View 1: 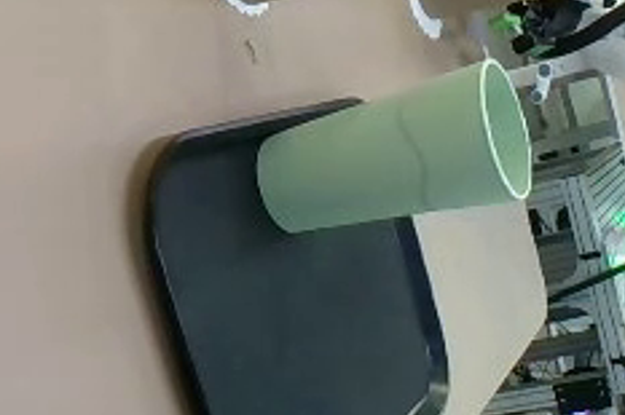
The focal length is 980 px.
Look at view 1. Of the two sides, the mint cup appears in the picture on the right.
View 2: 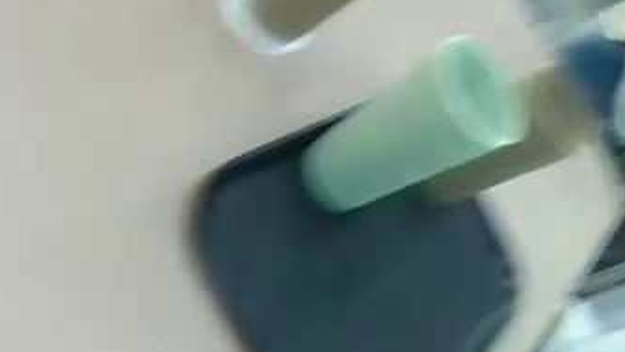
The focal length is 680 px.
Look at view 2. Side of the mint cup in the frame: right.
